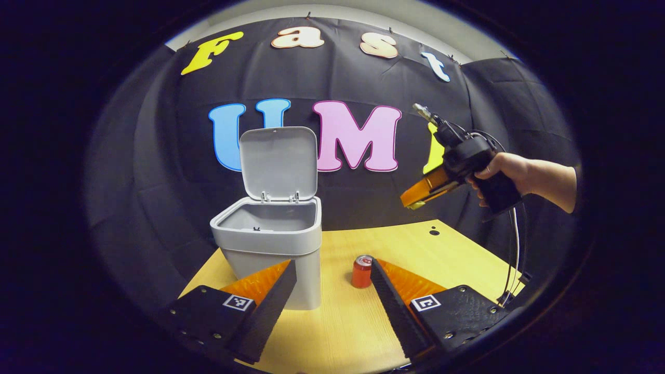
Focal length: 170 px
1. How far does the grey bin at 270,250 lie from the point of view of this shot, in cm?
23.9 centimetres
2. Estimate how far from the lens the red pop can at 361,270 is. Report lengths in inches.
15.5 inches
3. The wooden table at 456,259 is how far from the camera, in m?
0.485 metres
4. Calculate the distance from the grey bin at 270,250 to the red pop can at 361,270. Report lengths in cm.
26.7 centimetres
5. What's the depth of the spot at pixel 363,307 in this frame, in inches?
13.6 inches
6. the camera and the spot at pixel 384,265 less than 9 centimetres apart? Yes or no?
No
